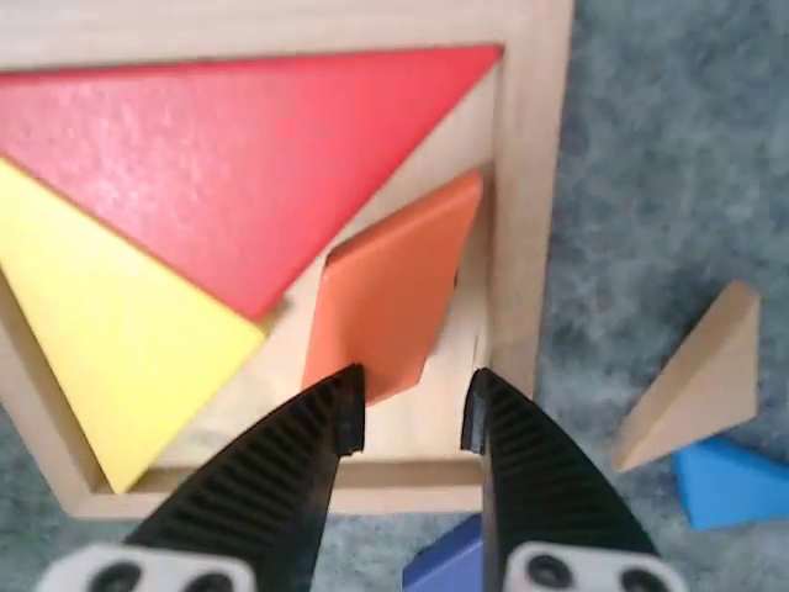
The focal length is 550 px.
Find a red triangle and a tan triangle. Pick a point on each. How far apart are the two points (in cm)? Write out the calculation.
Red triangle: at (228, 167), depth ≈ 10.6 cm
Tan triangle: at (703, 394), depth ≈ 12.5 cm
Offset in the image plane ≈ 11.1 cm
Depth offset = 12.5 - 10.6 = 1.9 cm
Total distance = √(offset in the image plane² + depth offset²) = √(11.1² + 1.9²) = 11.3 cm
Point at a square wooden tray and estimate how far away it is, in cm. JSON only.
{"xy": [502, 128], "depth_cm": 9.9}
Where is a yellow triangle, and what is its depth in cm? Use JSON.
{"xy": [138, 345], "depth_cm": 12.8}
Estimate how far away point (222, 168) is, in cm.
10.6
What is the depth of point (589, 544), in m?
0.078
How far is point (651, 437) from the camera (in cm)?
13.4
